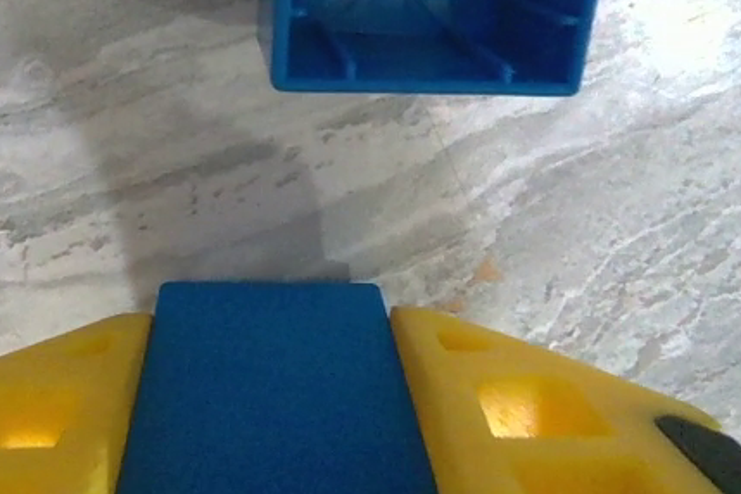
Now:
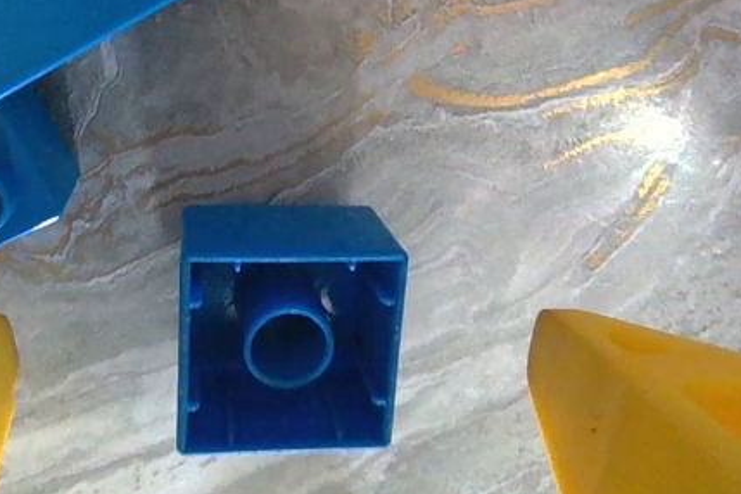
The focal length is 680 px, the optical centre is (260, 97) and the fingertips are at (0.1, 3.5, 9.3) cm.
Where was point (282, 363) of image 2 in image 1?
out of view
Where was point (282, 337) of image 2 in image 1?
out of view
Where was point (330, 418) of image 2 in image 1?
[484, 61]
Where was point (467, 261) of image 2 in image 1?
out of view
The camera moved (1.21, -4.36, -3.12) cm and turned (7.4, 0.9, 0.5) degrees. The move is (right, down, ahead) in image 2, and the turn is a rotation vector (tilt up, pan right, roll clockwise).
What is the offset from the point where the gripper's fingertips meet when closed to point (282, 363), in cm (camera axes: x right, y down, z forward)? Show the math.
In image 1: out of view, so can't triangulate
Depth: about 10.0 cm
Right of the camera = (x - centre x) * depth / focal length = (282 - 260) * 10.0 / 680 = 0.3 cm
Down from the camera = (y - centre y) * depth / focal length = (363 - 97) * 10.0 / 680 = 3.9 cm
From the fingertips = (right, down, depth) - fingertips = (0.3, 3.9, 10.0) - (0.1, 3.5, 9.3) = (0.2, 0.4, 0.7) cm
Is that point where the fingertips would close? yes
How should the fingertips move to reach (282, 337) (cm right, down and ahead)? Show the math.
In image 1: out of view, so can't triangulate
Depth: about 10.3 cm
Right of the camera = (x - centre x) * depth / focal length = (282 - 260) * 10.3 / 680 = 0.3 cm
Down from the camera = (y - centre y) * depth / focal length = (337 - 97) * 10.3 / 680 = 3.6 cm
From the fingertips = (right, down, depth) - fingertips = (0.3, 3.6, 10.3) - (0.1, 3.5, 9.3) = (0.2, 0.1, 1.0) cm
Is that point where the fingertips would close? maybe
